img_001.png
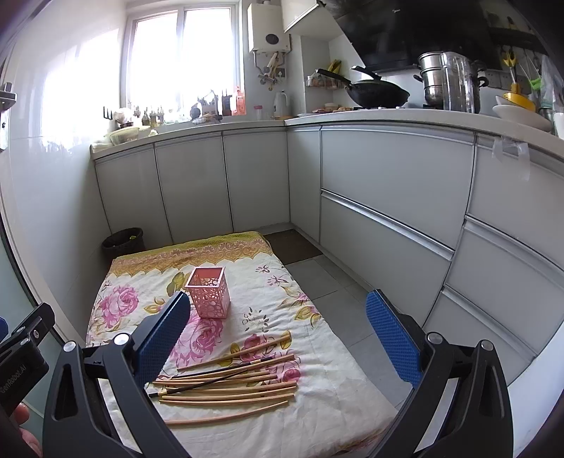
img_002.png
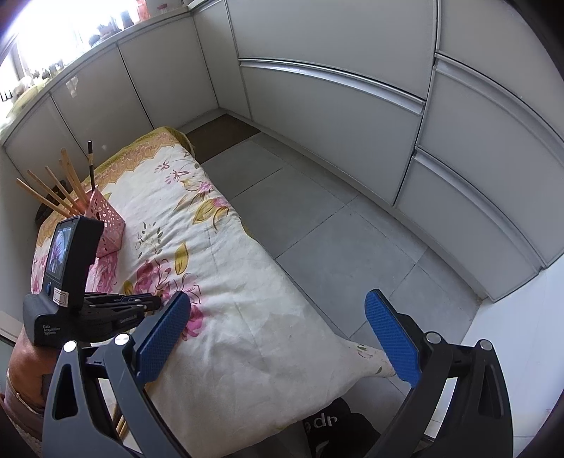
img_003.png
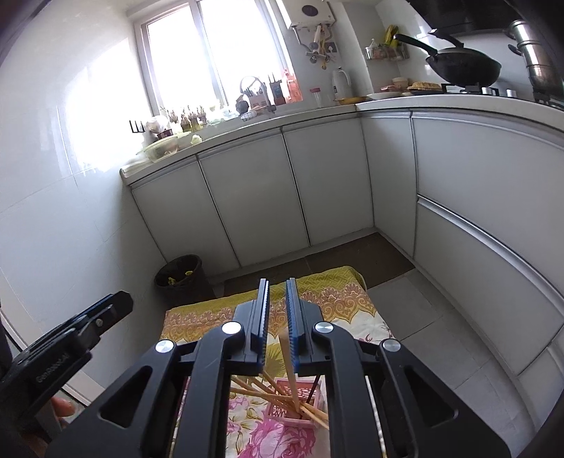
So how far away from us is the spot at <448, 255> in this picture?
60.2 cm

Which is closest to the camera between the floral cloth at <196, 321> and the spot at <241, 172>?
the floral cloth at <196, 321>

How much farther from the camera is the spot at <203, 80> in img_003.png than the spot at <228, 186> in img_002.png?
43.6 cm

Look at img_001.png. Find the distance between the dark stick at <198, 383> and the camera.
29.4 cm

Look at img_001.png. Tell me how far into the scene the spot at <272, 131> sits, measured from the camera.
123.1 cm

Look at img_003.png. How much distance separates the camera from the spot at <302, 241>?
117.6 cm

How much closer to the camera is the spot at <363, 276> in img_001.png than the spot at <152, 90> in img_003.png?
30.0 cm

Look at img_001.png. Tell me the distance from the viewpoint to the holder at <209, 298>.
43.6 cm

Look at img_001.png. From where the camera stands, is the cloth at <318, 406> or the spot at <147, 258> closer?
the cloth at <318, 406>

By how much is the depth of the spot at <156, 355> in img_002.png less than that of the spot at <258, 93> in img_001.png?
149.8 cm

